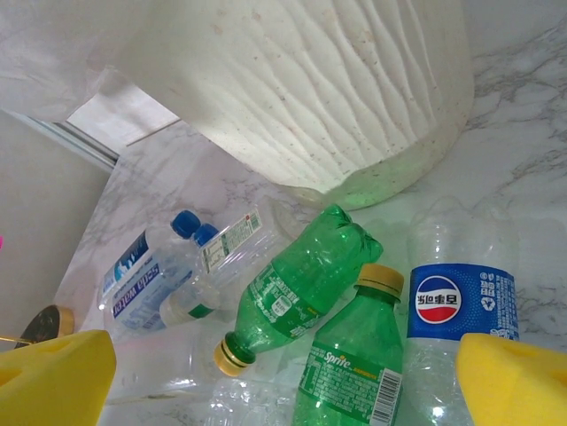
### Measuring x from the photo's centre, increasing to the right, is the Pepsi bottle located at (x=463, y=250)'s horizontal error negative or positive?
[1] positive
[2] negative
[1]

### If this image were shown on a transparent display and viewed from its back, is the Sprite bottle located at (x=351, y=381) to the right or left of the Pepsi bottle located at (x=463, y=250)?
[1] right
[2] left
[1]

